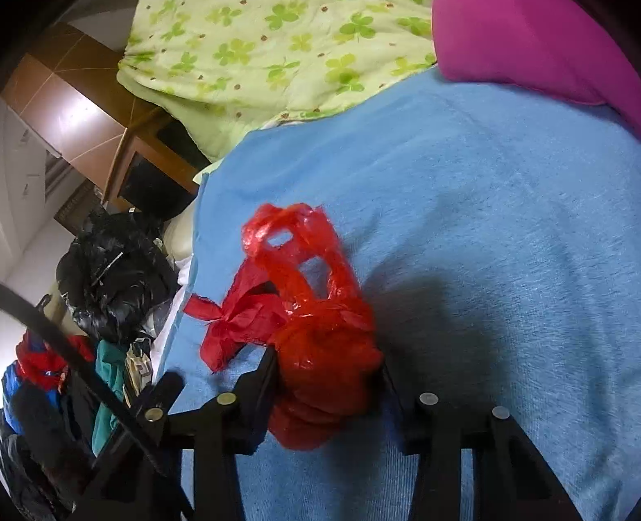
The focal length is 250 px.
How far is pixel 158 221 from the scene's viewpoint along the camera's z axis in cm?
73.8

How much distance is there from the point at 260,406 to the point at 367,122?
343 millimetres

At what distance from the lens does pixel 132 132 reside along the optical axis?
0.585m

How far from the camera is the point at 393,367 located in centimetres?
9.3

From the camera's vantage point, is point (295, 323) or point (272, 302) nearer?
point (295, 323)

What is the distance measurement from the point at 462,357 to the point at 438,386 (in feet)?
0.054

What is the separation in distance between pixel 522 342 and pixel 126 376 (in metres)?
0.616

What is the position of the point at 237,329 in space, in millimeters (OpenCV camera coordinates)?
(-66, 54, 189)

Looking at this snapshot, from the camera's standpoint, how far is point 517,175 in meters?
0.113

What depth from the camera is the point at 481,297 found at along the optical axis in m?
0.099

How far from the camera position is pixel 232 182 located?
445 millimetres

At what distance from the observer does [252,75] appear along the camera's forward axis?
546 millimetres

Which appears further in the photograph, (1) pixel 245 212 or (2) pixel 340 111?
(2) pixel 340 111

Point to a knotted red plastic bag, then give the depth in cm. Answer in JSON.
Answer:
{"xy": [320, 356], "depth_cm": 9.6}

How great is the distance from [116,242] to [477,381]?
906 mm

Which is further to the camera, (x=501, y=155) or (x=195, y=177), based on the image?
(x=195, y=177)

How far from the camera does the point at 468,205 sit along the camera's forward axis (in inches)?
5.16

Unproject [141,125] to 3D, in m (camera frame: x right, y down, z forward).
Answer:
(-0.615, -0.489, 0.620)
